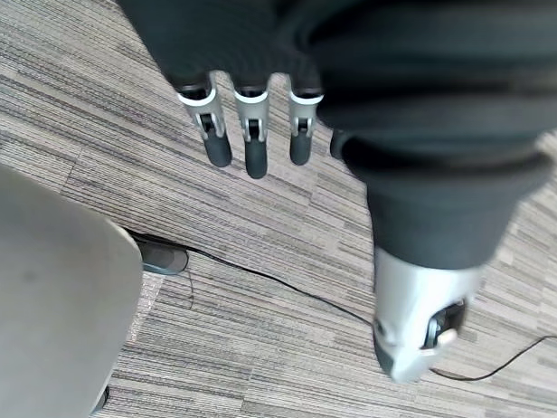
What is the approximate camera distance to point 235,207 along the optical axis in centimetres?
63.7

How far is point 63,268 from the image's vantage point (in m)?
0.13

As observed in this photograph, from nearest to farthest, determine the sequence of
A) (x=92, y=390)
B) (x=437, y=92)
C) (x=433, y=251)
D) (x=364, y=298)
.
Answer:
(x=437, y=92)
(x=433, y=251)
(x=92, y=390)
(x=364, y=298)

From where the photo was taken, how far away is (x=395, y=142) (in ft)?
0.20

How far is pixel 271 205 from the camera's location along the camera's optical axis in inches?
26.20

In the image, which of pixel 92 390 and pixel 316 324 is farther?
pixel 316 324

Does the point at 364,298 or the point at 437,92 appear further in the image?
the point at 364,298

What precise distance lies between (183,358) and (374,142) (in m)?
0.65

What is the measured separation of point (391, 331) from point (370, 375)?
30.02 inches

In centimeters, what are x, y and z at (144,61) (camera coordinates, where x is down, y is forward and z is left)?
(-31.4, 60.7, 28.6)

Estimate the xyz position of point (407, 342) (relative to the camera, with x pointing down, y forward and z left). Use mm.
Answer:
(48, 97, -47)

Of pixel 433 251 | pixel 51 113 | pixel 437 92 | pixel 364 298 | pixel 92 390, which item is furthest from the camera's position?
pixel 364 298

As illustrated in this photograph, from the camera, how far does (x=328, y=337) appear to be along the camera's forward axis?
2.247 ft

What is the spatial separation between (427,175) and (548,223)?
140.3 centimetres

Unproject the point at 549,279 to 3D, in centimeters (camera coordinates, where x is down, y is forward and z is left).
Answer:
(26.4, 100.4, -101.8)

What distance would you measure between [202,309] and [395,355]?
55.7cm

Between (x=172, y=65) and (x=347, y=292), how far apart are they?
0.71 meters

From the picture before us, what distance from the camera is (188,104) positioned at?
0.411 ft

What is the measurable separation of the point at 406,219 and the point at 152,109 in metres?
0.65

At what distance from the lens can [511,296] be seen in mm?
919

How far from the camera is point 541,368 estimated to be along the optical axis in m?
0.94

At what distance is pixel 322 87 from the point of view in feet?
0.22

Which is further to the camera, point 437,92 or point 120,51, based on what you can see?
point 120,51
